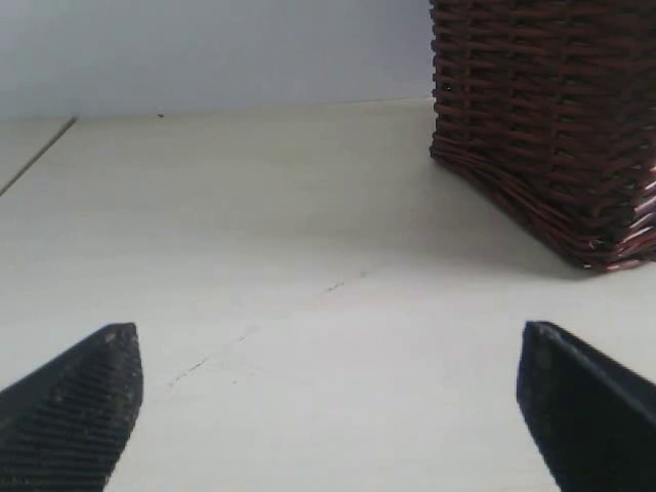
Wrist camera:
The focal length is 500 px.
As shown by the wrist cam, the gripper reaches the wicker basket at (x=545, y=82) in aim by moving up.
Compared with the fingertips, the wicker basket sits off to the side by 164mm right.
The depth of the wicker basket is 385mm.
